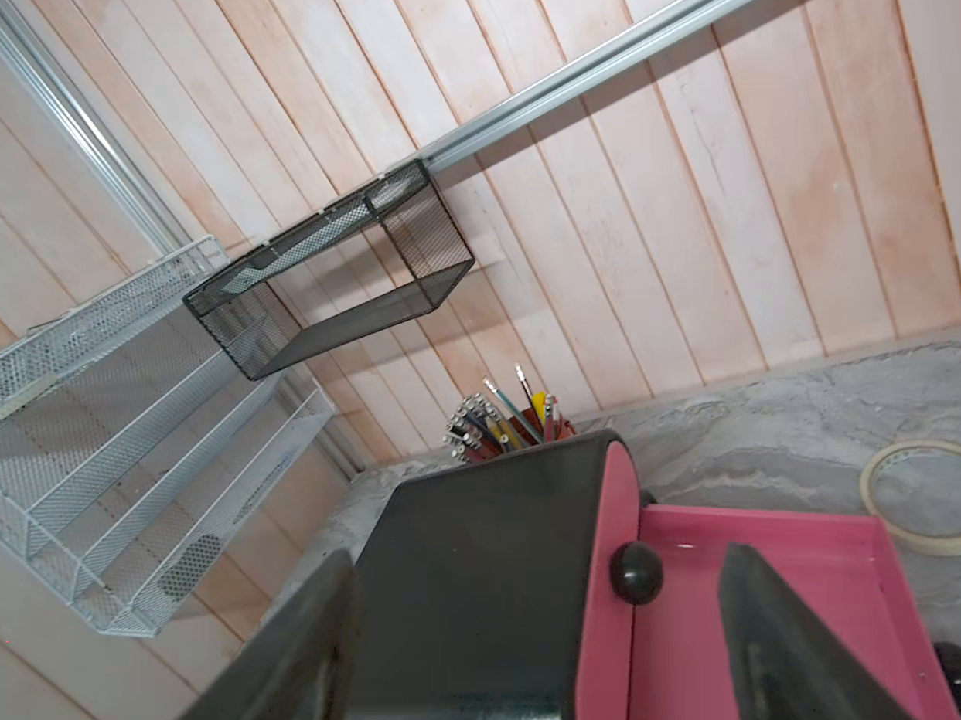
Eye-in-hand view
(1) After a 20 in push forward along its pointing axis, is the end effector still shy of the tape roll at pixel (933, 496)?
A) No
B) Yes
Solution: A) No
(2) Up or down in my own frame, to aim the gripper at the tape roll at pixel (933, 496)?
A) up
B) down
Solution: B) down
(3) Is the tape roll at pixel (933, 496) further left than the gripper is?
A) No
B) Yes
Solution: A) No
